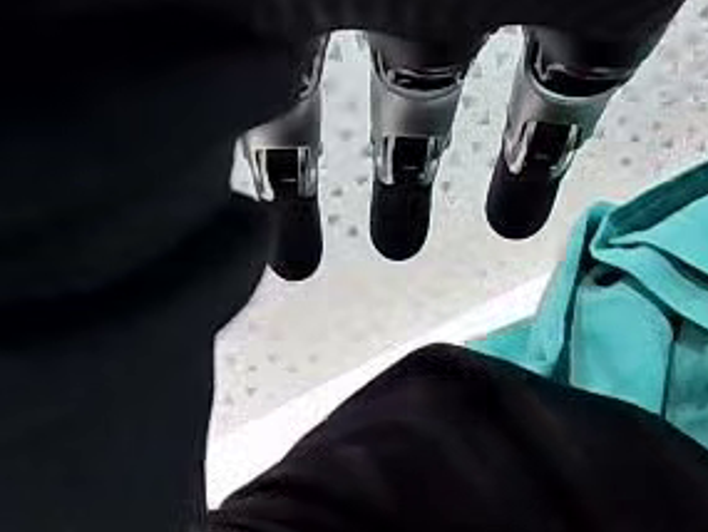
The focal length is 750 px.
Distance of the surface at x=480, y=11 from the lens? Approx. 70 mm
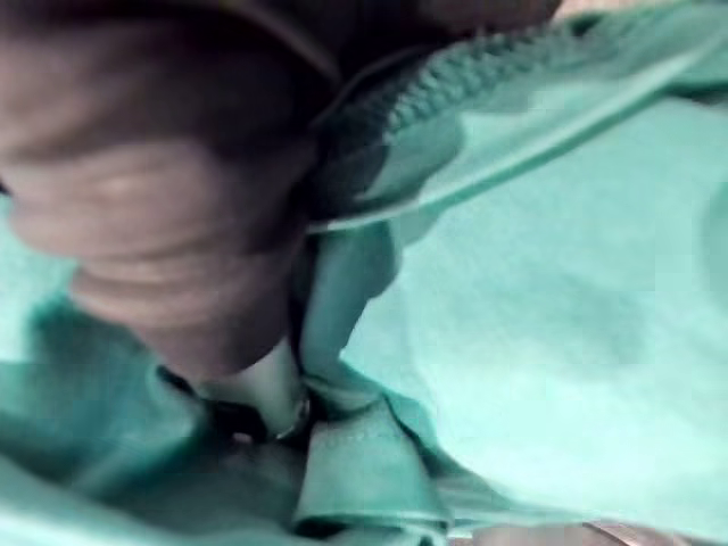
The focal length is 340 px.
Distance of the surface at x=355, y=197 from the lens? Approx. 67 mm
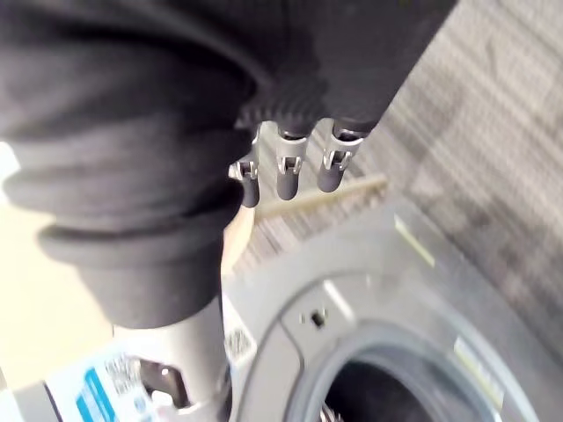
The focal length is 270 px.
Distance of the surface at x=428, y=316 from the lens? Approx. 362 mm
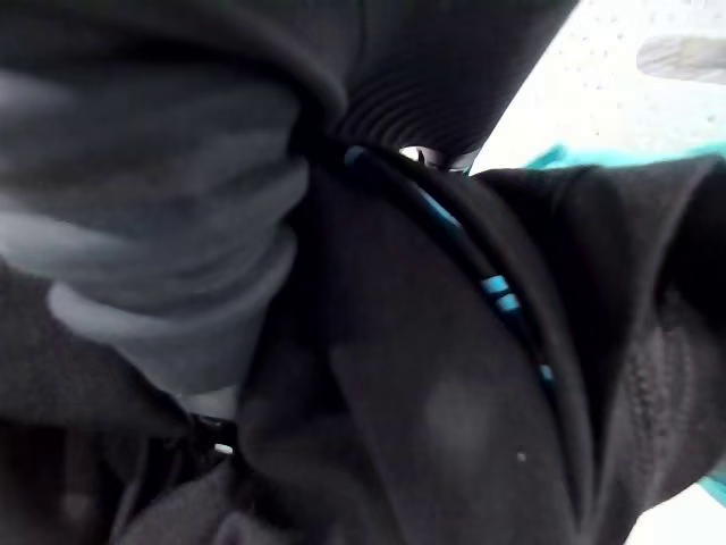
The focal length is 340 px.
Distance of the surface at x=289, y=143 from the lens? Approx. 60 mm
